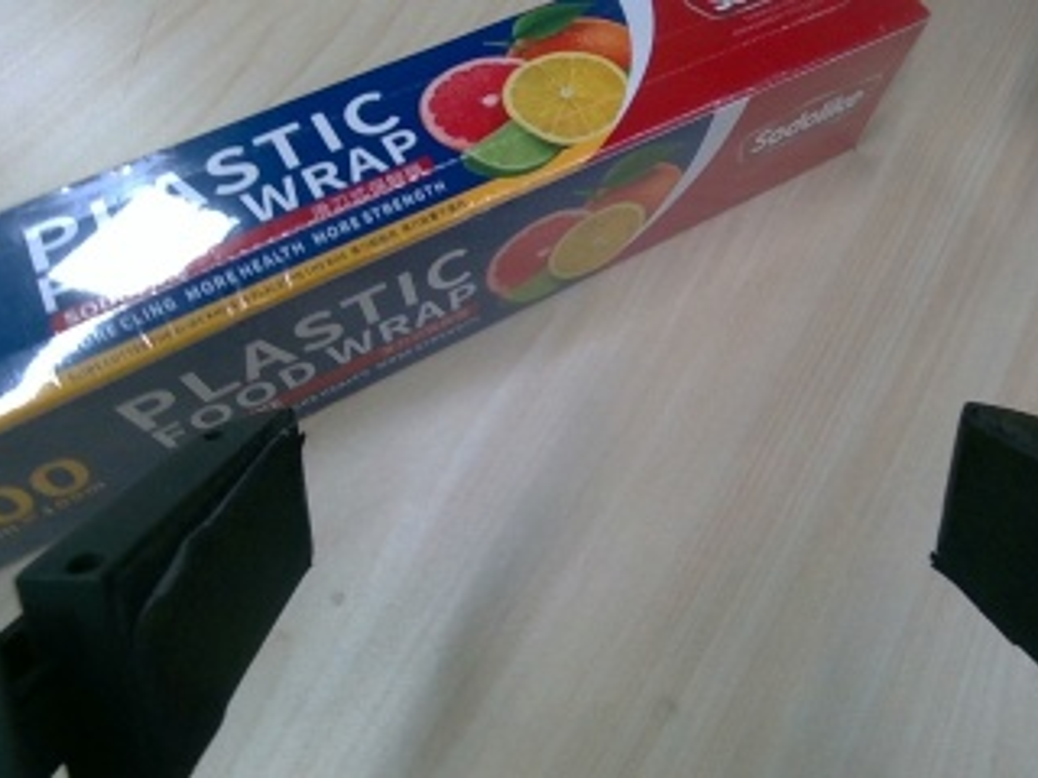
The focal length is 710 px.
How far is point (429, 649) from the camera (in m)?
0.17
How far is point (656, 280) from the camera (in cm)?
21.5
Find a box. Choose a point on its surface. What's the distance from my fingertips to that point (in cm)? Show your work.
Where the fingertips would meet: pixel (614, 436), depth ~ 11.4 cm
Box: pixel (222, 283), depth ~ 14.7 cm
Ahead = object depth - fingertip depth = 14.7 - 11.4 = 3.3 cm
Right of the fingertips ~ -7.9 cm
Down from the fingertips ~ -3.0 cm
Total distance = sqrt(ahead**2 + right**2 + down**2) = sqrt(3.3**2 + (-7.9)**2 + (-3.0)**2) = 9.1 cm
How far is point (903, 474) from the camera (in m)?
0.20
